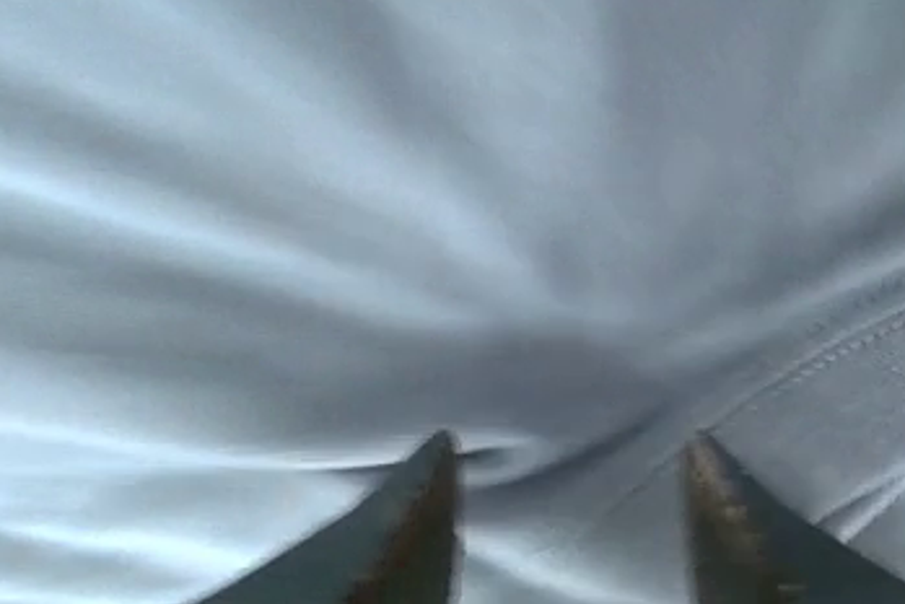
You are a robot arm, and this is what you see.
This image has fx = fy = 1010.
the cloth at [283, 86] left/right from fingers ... Left by 0.047 meters
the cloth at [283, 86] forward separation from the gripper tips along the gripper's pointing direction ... 0.052 meters
